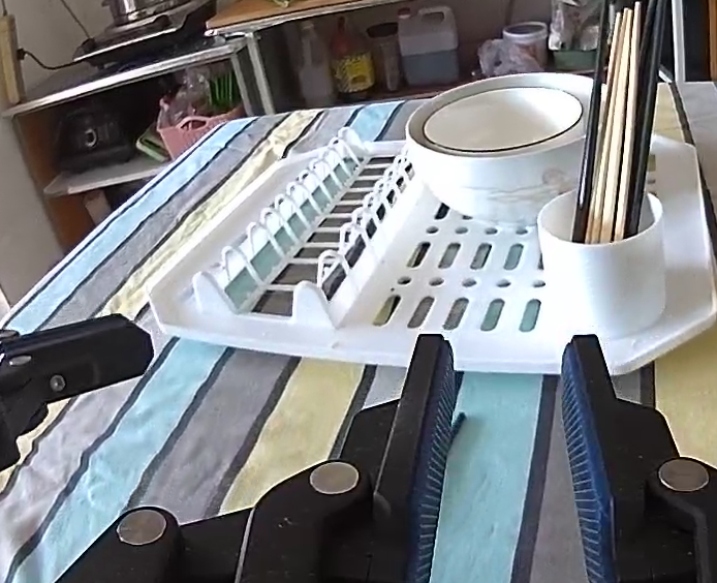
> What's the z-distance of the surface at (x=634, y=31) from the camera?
13 inches
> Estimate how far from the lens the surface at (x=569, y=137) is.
15 inches
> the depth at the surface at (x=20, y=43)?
61 inches
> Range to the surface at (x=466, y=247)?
17 inches
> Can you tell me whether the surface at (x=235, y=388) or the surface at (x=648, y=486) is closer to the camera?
The surface at (x=648, y=486)
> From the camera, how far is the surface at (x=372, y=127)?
27 inches
